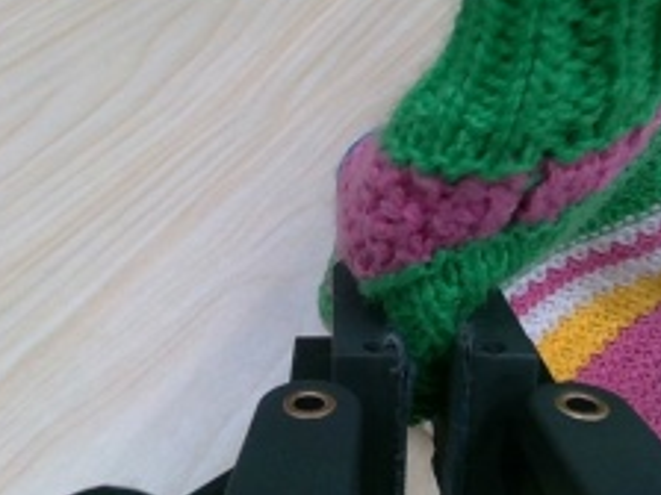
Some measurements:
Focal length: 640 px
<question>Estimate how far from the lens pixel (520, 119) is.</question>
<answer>0.074 m.</answer>
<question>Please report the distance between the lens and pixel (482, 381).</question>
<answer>0.077 m.</answer>
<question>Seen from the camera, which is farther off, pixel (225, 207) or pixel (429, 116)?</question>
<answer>Pixel (225, 207).</answer>
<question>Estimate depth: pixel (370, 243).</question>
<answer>0.089 m.</answer>
